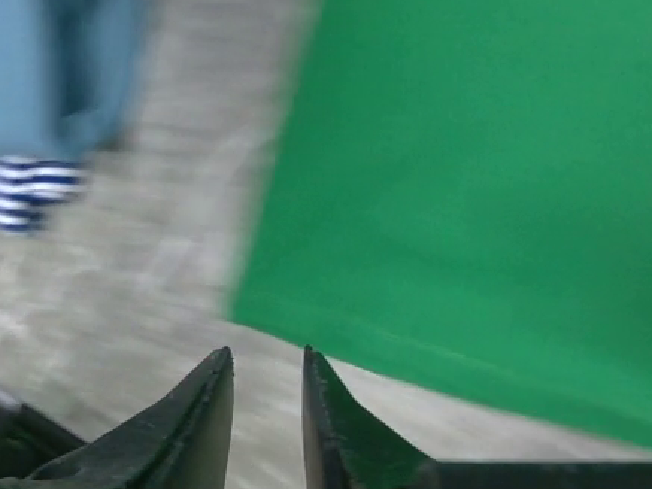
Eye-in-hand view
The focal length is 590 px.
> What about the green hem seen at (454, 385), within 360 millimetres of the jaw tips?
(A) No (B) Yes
(B) Yes
